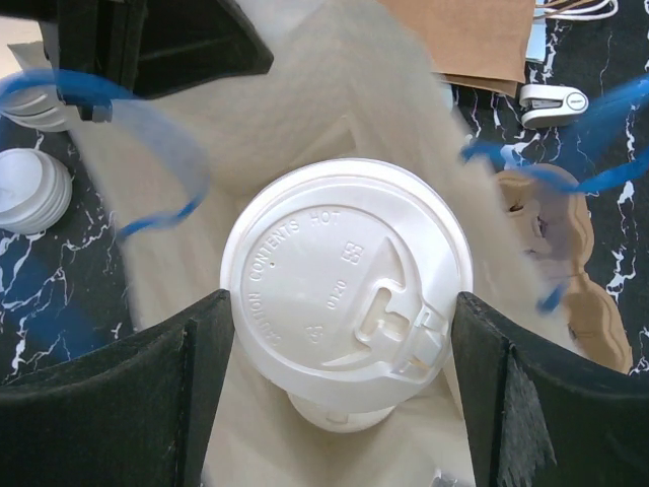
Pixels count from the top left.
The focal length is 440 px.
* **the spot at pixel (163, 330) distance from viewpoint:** 4.2 inches
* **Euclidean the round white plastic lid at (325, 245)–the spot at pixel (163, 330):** 2.2 inches
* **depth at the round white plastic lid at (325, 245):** 5.6 inches
